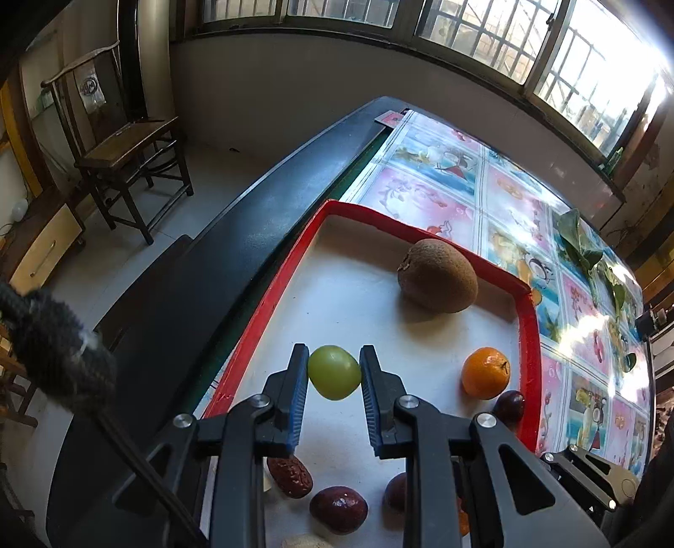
### Give the pixel coordinates of a red-rimmed tray.
(531,337)

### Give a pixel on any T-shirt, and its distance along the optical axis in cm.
I can't spot any T-shirt.

### Locate a green grape and estimate the distance from the camera (cm).
(335,372), 10.9 centimeters

### Give me the depth of the dark grape near (509,405). Tell me briefly.
Depth: 13.7 centimeters.

### Can you see a mandarin? Reply YES or NO.
YES

